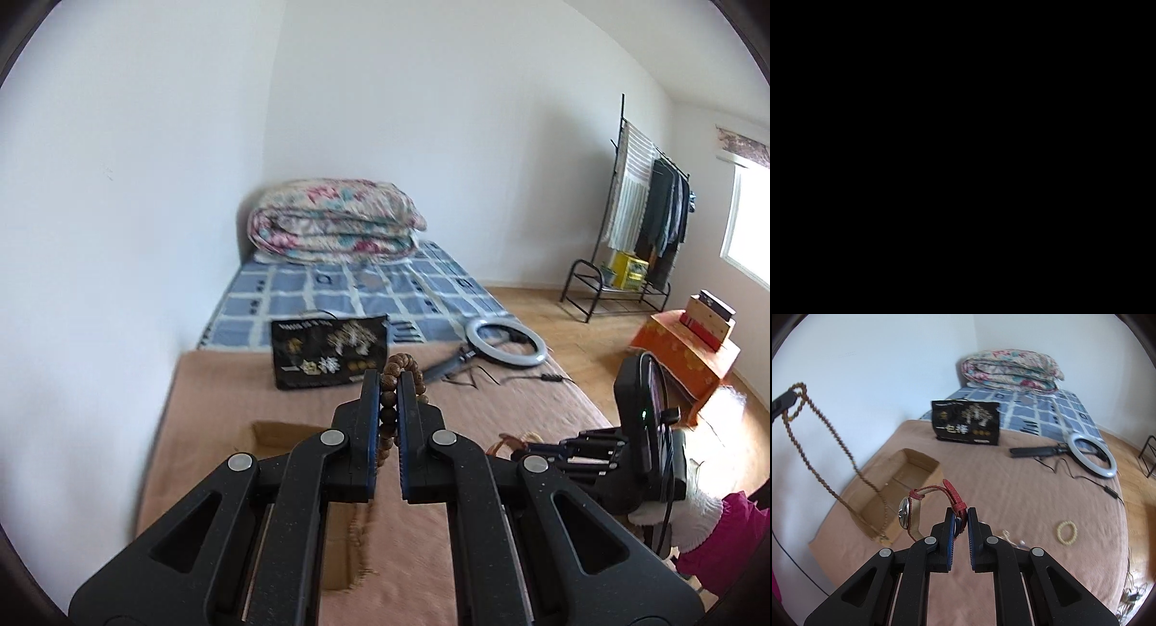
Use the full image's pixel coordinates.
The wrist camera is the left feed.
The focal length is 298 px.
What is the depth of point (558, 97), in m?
1.45
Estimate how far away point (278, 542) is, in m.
0.04
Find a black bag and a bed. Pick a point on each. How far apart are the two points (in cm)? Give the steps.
Black bag: pixel (330, 352), depth ≈ 57.0 cm
Bed: pixel (506, 400), depth ≈ 61.0 cm
Difference across the image ≈ 40.1 cm
Depth difference = 61.0 - 57.0 = 4.0 cm
Distance = sqrt(difference across the image^2 + depth difference^2) = sqrt(40.1^2 + 4.0^2) = 40.3 cm
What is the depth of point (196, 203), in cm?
63.0
